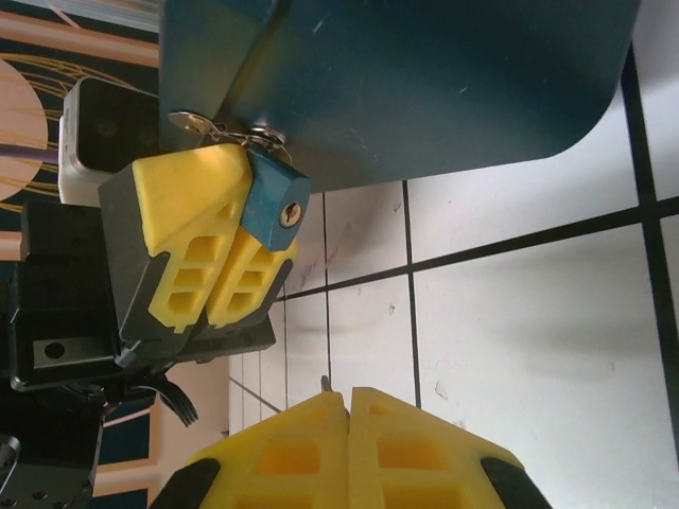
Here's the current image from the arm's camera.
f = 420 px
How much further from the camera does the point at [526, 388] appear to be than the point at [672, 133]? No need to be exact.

34mm

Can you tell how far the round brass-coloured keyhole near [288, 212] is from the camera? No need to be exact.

123mm

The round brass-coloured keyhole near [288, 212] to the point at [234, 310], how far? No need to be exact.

55mm

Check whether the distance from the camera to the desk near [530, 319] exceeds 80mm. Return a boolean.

True

